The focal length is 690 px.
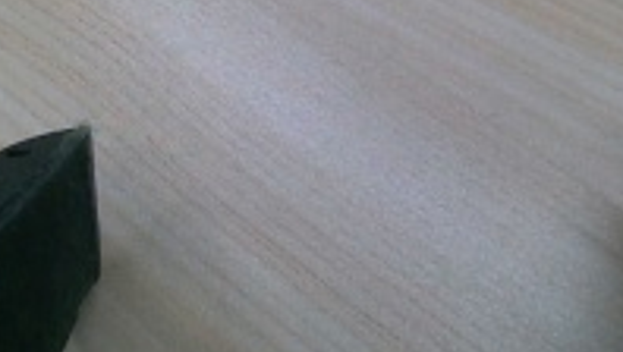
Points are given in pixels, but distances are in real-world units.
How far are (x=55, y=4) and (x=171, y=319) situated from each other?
62 mm

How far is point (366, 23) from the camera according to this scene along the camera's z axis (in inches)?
4.74

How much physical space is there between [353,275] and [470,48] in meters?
0.045

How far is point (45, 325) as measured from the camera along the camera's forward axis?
76 mm

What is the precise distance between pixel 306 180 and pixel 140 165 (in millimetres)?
27

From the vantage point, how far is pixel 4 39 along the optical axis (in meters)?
0.119

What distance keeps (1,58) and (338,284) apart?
7.0cm

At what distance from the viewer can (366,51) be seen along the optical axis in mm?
118

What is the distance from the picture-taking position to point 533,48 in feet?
0.388

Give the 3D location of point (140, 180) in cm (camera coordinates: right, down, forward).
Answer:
(-2.7, 0.1, 10.9)

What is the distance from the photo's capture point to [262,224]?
10.6 cm

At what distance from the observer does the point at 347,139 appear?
0.365ft

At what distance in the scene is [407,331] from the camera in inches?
3.91

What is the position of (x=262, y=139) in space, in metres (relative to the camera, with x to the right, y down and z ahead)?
(-0.008, -0.006, 0.111)

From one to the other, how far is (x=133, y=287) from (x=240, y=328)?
0.017 m

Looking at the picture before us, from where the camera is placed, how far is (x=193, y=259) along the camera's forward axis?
104 millimetres

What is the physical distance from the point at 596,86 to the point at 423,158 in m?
0.033

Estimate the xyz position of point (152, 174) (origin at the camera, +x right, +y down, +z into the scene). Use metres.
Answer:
(-0.025, 0.000, 0.109)
